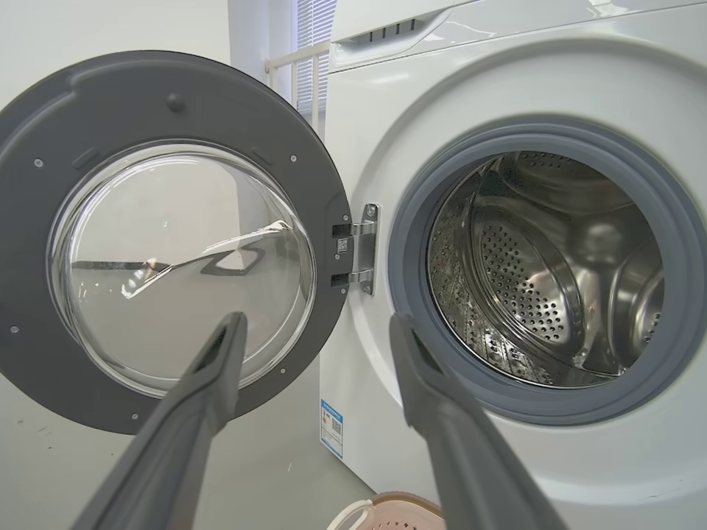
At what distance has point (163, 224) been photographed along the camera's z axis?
344mm

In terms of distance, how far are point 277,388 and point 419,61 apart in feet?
1.487

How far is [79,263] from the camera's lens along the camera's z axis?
316 millimetres

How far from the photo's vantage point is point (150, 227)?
339mm

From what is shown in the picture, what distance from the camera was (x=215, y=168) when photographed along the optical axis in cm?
36.3

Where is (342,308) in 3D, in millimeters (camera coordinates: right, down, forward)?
(-21, 71, 600)

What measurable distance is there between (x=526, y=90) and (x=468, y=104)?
0.058 meters

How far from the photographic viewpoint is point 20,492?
22.34 inches

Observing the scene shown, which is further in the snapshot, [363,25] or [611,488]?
[363,25]

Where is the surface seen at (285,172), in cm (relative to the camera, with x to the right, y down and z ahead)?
(-8.4, -11.3, 43.3)

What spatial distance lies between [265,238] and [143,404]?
0.246 meters

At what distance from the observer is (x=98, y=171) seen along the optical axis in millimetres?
322

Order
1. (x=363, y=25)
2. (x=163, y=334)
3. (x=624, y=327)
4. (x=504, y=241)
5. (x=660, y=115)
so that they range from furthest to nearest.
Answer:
1. (x=504, y=241)
2. (x=624, y=327)
3. (x=363, y=25)
4. (x=163, y=334)
5. (x=660, y=115)

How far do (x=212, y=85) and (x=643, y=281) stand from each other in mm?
658

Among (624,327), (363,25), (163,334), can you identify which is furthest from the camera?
(624,327)

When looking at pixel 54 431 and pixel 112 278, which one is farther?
pixel 54 431

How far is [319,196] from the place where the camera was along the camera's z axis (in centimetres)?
47.1

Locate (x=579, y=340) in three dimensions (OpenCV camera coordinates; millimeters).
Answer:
(396, 133, 690)

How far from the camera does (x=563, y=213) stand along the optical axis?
0.667 meters

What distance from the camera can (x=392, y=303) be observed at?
1.799 ft

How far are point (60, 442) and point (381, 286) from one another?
2.481 feet

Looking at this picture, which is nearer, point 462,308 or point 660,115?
point 660,115

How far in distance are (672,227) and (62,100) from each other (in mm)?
536
